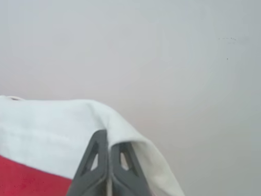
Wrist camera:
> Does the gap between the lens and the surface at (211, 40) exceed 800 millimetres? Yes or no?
No.
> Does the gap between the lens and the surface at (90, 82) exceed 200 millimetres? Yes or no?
Yes.
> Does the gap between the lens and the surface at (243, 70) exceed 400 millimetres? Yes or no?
No.
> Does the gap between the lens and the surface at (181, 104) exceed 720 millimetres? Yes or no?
No.
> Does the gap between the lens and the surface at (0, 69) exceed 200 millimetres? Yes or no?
Yes.
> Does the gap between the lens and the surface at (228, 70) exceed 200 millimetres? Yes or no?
Yes.
